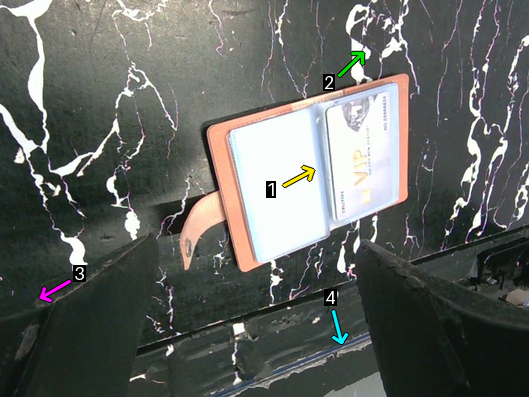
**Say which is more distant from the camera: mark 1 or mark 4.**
mark 4

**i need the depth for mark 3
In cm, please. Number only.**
8.3

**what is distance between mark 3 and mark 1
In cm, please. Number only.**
18.9

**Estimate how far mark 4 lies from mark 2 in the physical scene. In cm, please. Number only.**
25.5

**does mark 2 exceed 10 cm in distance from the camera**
Yes

